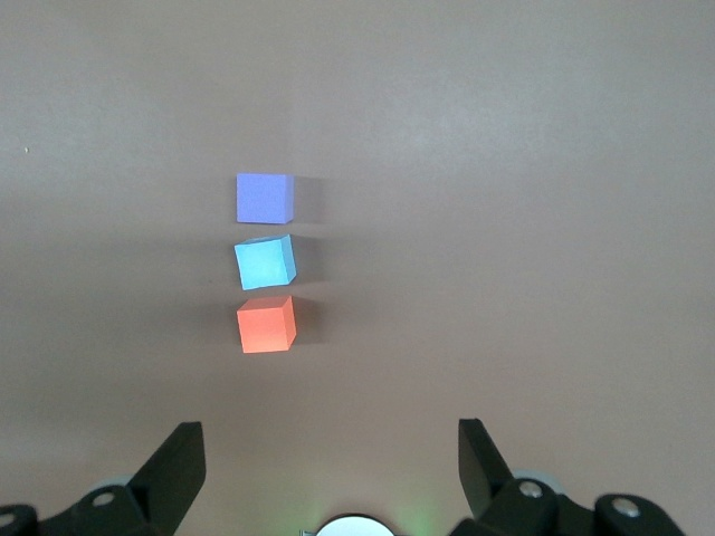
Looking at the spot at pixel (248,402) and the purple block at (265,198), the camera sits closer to the purple block at (265,198).
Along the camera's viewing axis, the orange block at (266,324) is 57 cm out.
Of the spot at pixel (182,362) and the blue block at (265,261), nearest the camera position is the blue block at (265,261).
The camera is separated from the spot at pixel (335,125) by 57 cm.
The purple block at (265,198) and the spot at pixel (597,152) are 43 cm apart.
